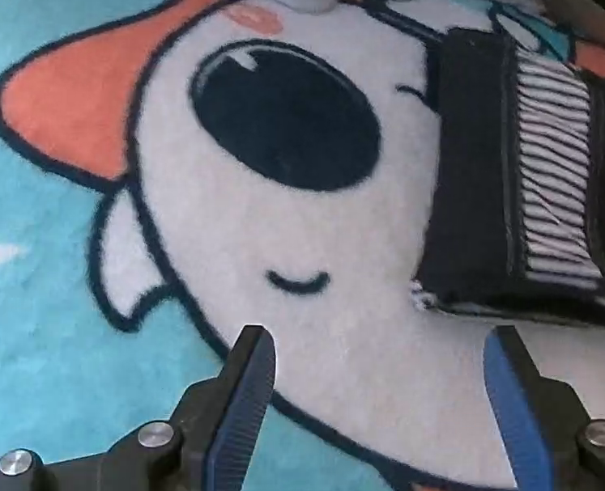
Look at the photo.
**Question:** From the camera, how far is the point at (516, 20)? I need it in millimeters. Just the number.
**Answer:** 304

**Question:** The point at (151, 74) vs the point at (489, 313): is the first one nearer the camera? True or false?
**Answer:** false

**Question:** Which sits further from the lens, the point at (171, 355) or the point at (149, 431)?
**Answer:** point at (171, 355)

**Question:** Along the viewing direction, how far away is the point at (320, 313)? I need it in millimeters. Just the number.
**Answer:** 203

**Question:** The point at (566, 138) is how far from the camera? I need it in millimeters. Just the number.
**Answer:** 198

